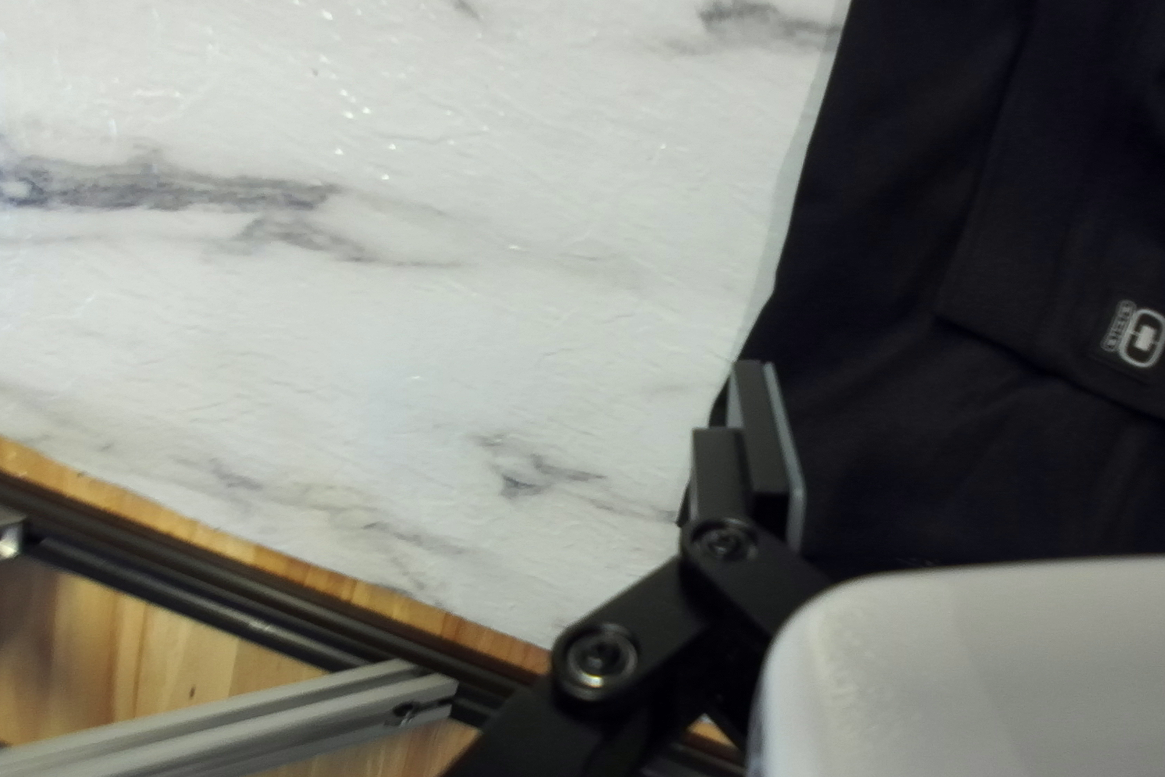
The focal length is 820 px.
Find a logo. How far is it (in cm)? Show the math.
Pixel: (1144, 335)
Opposite edges: (1124, 362), (1149, 307)
Size in the image = √((1149 − 1124)² + (362 − 307)²) = 60 px
Real size ≈ 1.7 cm
Depth = focal length × real size / size in the image = 820 × 1.7 / 60 = 23.2 cm
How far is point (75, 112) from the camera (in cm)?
28.3
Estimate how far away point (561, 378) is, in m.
0.290
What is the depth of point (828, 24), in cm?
24.0
